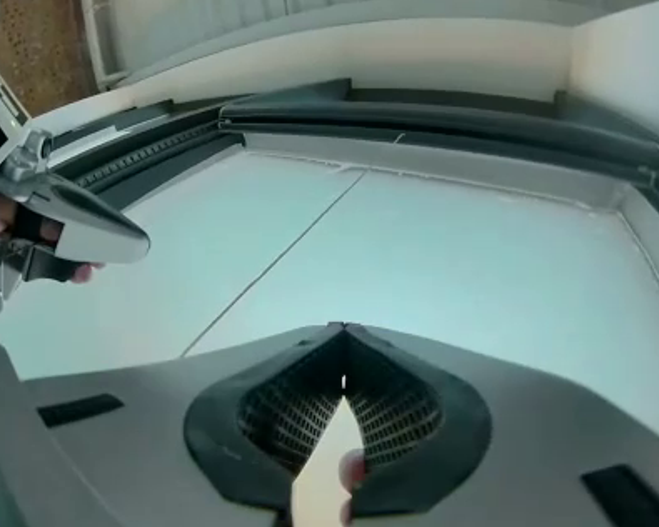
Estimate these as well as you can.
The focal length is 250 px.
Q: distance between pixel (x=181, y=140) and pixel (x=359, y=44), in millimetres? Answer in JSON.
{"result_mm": 897}

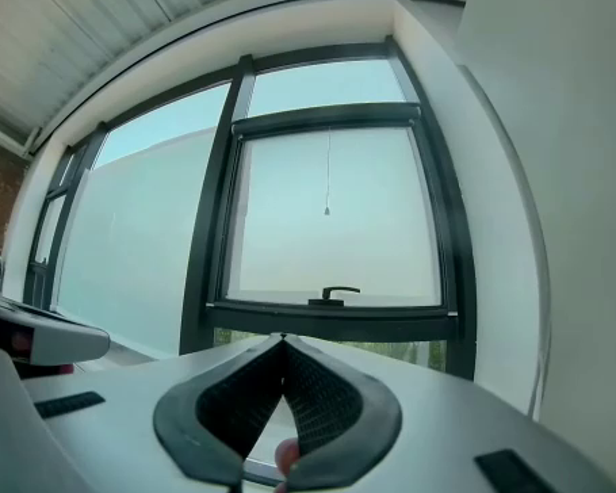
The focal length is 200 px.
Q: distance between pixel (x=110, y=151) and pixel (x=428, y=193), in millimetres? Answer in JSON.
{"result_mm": 2244}

